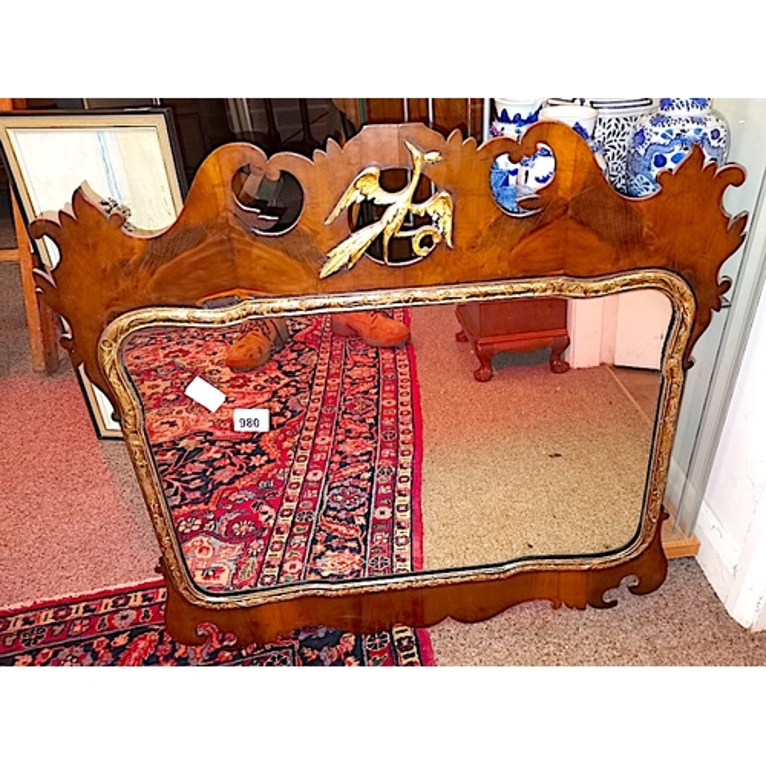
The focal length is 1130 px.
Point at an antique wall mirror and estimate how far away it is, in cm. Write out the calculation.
Pixel: (399, 417)
Opposite edges: (111, 399), (687, 356)
Size in the image = √((687 - 111)² + (399 - 356)²) = 578 px
Real size ≈ 77.9 cm
Depth = focal length · real size / size in the image = 1130 · 77.9 / 578 = 152.3 cm
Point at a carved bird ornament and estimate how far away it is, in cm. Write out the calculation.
Pixel: (391, 215)
Opposite edges: (319, 274), (446, 192)
Size in the image = √((446 - 319)² + (274 - 192)²) = 151 px
Real size ≈ 16.8 cm
Depth = focal length · real size / size in the image = 1130 · 16.8 / 151 = 125.7 cm
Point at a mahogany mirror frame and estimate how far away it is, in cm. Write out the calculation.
Pixel: (454, 270)
Opposite edges: (74, 356), (723, 288)
Size in the image = √((723 - 74)² + (356 - 288)²) = 653 px
Real size ≈ 73.9 cm
Depth = focal length · real size / size in the image = 1130 · 73.9 / 653 = 127.9 cm
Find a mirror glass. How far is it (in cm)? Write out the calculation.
Pixel: (402, 437)
Opposite edges: (153, 460), (654, 414)
Size in the image = √((654 - 153)² + (460 - 414)²) = 503 px
Real size ≈ 70.2 cm
Depth = focal length · real size / size in the image = 1130 · 70.2 / 503 = 157.7 cm
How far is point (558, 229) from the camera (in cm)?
126.6
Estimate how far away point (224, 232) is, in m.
1.232
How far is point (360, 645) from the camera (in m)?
1.591
